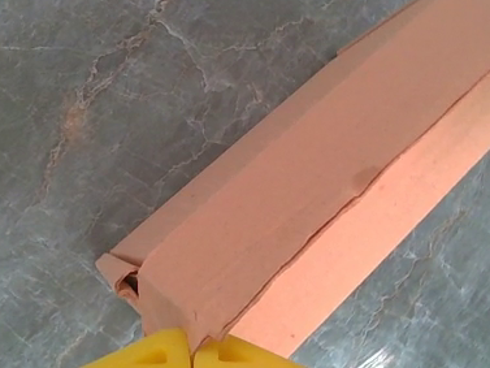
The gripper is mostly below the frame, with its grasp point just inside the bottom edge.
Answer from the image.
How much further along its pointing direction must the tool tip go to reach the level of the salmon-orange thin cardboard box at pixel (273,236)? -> 1.1 centimetres ahead.
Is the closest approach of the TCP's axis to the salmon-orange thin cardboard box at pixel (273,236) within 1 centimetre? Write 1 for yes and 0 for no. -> 0
